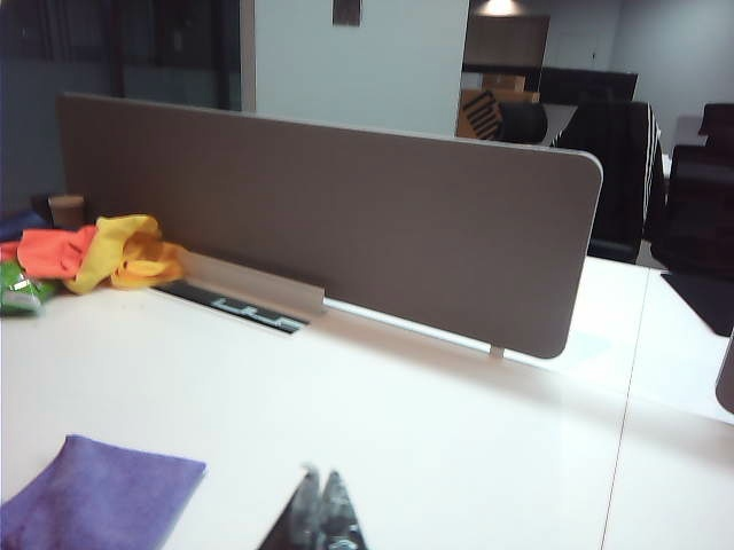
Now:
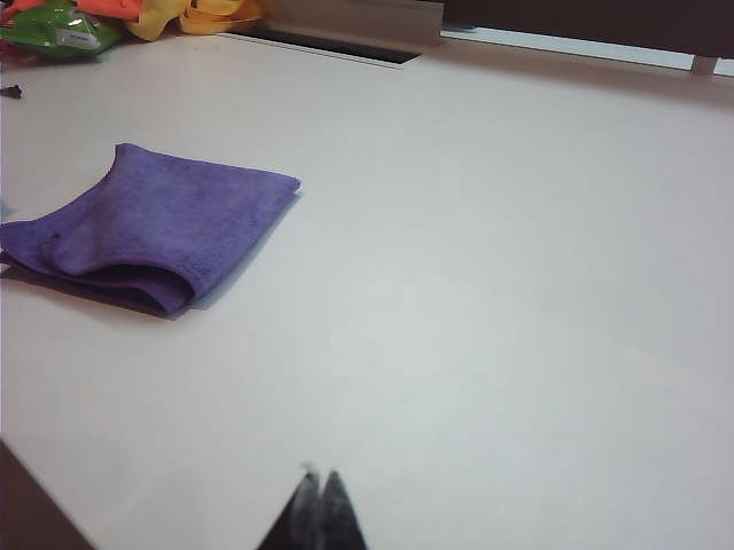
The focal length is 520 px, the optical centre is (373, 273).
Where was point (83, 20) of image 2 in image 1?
[28, 283]
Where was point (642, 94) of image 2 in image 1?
[455, 375]
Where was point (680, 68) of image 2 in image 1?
[483, 350]
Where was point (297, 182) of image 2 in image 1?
[204, 465]
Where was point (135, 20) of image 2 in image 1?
[73, 278]
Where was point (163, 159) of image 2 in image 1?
[102, 448]
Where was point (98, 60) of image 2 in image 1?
[36, 314]
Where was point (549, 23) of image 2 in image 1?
[398, 311]
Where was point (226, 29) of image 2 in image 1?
[150, 285]
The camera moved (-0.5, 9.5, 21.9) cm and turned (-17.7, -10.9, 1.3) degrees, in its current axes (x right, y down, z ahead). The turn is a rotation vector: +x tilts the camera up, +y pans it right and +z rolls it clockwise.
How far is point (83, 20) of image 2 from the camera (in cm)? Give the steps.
Match in image 1: (28, 283)
Lens distortion: small
Corrected for the turn = (28, 283) rotated by (17.7, 10.9, -1.3) degrees = (145, 131)
Disparity in y = 131 - 20 = 111 px
Pixels from centre = 131 - 273 = -142 px
Depth = (focal length * move down - pixels from centre * move ahead) / disparity = (520 * 9.5 - (-142) * 21.9) / 111 = (4940 - (-3109.8)) / 111 = 8049.8 / 111 = 72.5 cm
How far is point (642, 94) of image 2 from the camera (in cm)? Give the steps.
Match in image 1: (455, 375)
Lens distortion: small
Corrected for the turn = (455, 375) rotated by (17.7, 10.9, -1.3) degrees = (560, 210)
Disparity in y = 210 - 94 = 116 px
Pixels from centre = 210 - 273 = -63 px
Depth = (focal length * move down - pixels from centre * move ahead) / disparity = (520 * 9.5 - (-63) * 21.9) / 116 = (4940 - (-1379.7)) / 116 = 6319.7 / 116 = 54.5 cm
